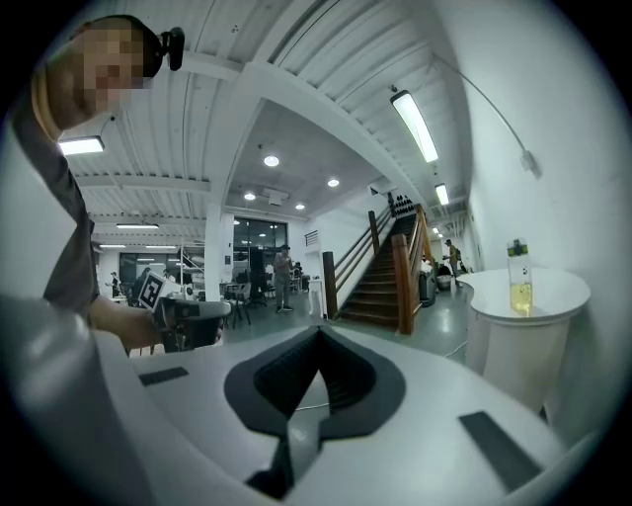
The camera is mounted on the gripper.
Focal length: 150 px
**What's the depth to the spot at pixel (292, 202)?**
8.51m.

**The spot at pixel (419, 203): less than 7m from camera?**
Yes.

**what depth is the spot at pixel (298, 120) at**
3.52m.

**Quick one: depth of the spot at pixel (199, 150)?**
1.46m.

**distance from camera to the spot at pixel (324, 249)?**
2.94m.

